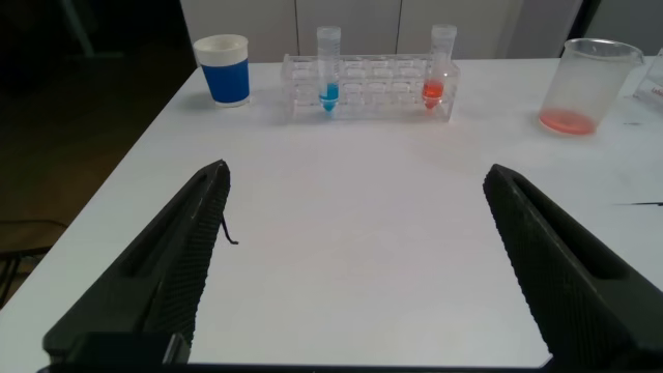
At its longest, the blue paper cup measures roughly 10.6 cm.
Measured across, the blue paper cup comes to 6.2 cm.
Along the camera's viewing axis, the blue paper cup is 46.3 cm out.
